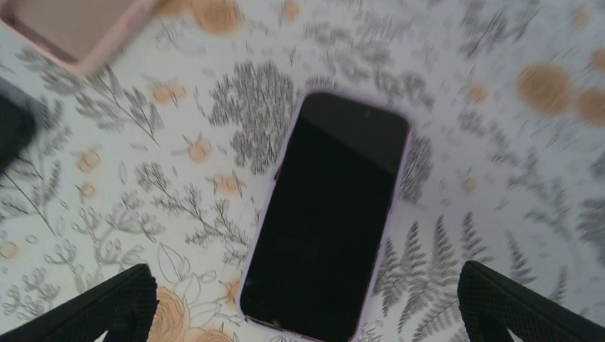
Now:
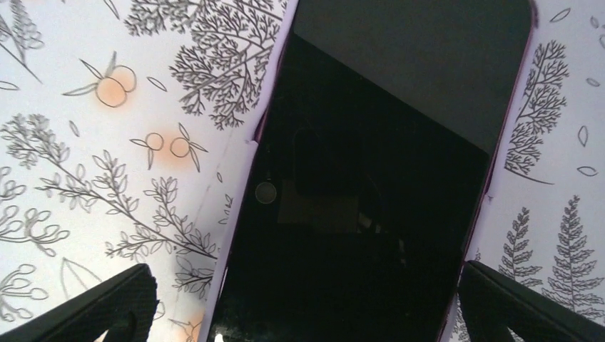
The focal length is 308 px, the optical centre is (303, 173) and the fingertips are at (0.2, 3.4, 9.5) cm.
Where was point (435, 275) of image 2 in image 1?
[365, 252]
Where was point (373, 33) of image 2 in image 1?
[334, 131]
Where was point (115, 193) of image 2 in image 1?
[193, 206]
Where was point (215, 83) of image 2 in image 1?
[253, 150]
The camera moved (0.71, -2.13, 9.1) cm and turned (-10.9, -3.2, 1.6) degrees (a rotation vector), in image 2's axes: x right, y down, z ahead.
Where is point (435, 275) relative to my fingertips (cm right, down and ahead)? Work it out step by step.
Same point in image 1: (365, 252)
Lens distortion: small
Corrected for the turn = (365, 252) rotated by (10.9, 3.2, -1.6) degrees = (382, 190)
Shift in y = 190 − 275 = -85 px
Pixels from centre = 190 − 173 = 17 px
Depth = (focal length × move down − pixels from centre × move ahead) / shift = (308 × (-2.13) − 17 × 9.1) / (-85) = (-656.04 − 154.7) / (-85) = -810.74 / (-85) = 9.5 cm
Right of the camera = (x − centre x) × depth / focal length = (435 − 303) × 9.5 / 308 = 4.1 cm
Down from the camera = (y − centre y) × depth / focal length = (275 − 173) × 9.5 / 308 = 3.1 cm
From the fingertips = (right, down, depth) − fingertips = (4.1, 3.1, 9.5) − (0.2, 3.4, 9.5) = (3.9, -0.3, 0.0) cm
If I closed now, would that point be between the fingertips? maybe
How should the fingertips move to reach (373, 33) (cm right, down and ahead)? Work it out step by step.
Same point in image 1: (334, 131)
Lens distortion: small
Corrected for the turn = (334, 131) rotated by (10.9, 3.2, -1.6) degrees = (351, 67)
Shift in y = 67 − 33 = 34 px
Pixels from centre = 67 − 173 = -106 px
Depth = (focal length × move down − pixels from centre × move ahead) / shift = (308 × (-2.13) − (-106) × 9.1) / 34 = (-656.04 − (-964.6)) / 34 = 308.56 / 34 = 9.1 cm
Right of the camera = (x − centre x) × depth / focal length = (373 − 303) × 9.1 / 308 = 2.1 cm
Down from the camera = (y − centre y) × depth / focal length = (33 − 173) × 9.1 / 308 = -4.1 cm
From the fingertips = (right, down, depth) − fingertips = (2.1, -4.1, 9.1) − (0.2, 3.4, 9.5) = (1.9, -7.5, -0.4) cm
If I closed now, would that point be between the fingertips? no
